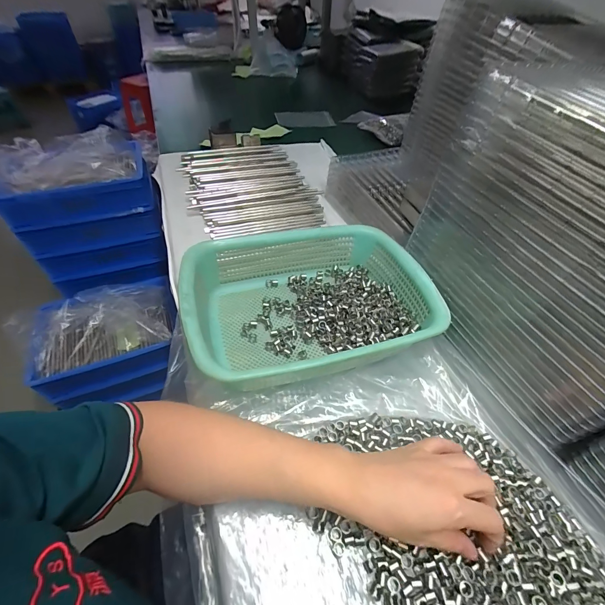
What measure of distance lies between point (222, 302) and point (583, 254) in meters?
0.392

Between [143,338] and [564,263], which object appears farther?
[143,338]

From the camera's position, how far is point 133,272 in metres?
1.142

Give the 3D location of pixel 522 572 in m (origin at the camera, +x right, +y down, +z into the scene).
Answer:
(0.180, 0.221, 0.260)

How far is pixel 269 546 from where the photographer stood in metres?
0.270

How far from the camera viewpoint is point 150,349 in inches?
35.82

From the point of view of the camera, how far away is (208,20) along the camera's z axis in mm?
1949

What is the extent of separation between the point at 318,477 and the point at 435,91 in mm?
637

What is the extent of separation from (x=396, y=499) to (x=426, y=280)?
252mm

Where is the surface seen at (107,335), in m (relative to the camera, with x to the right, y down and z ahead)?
(-0.573, 0.098, 0.930)

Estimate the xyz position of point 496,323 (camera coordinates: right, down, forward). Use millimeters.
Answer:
(208, 22, 341)

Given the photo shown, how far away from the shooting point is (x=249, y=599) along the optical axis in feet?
0.808

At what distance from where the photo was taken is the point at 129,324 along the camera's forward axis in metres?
0.928

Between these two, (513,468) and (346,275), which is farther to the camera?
(346,275)

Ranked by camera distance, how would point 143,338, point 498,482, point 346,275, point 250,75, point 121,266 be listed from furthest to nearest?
point 250,75 → point 121,266 → point 143,338 → point 346,275 → point 498,482

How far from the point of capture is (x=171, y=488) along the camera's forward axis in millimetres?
270

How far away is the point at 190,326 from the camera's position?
322 mm

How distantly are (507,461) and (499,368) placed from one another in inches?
3.69

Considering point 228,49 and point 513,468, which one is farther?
point 228,49

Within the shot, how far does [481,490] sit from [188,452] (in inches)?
9.71

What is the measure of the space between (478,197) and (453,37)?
356mm

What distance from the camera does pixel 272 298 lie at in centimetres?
45.6

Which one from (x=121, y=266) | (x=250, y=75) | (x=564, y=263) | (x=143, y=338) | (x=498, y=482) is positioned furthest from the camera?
(x=250, y=75)
